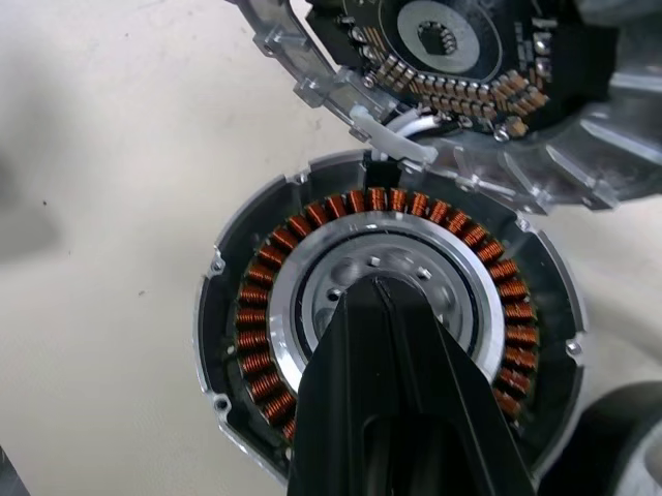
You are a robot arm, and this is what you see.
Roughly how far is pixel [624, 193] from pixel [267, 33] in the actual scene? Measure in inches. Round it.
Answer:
Best guess: 3 inches.
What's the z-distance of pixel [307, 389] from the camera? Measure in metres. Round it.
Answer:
That's 0.07 metres.
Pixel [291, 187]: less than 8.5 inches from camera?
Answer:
Yes
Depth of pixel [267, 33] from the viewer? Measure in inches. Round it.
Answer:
About 4 inches from the camera.
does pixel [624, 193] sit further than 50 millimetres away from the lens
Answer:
Yes
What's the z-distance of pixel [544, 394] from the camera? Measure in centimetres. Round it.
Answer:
10 centimetres from the camera.
